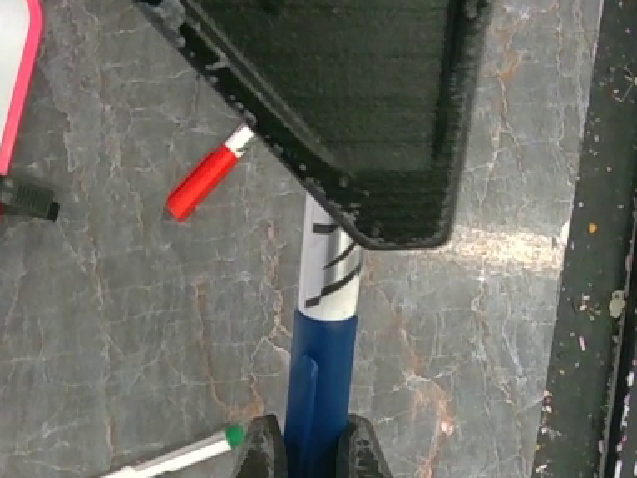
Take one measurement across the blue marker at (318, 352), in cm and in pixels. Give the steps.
Actual size ≈ 1.0 cm
Edge pixels: (292, 350), (353, 356)
Size in pixels = sqrt((353 - 292)^2 + (356 - 350)^2) = 61 px
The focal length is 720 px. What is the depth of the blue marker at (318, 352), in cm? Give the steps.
Distance from the camera = focal length * actual size / size in pixels = 720 * 1.0 / 61 = 11.8 cm
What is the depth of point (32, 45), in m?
0.34
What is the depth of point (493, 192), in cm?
34.9
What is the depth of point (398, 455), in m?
0.34
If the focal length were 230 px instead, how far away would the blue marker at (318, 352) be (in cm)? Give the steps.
Distance from the camera = focal length * actual size / size in pixels = 230 * 1.0 / 61 = 3.8 cm
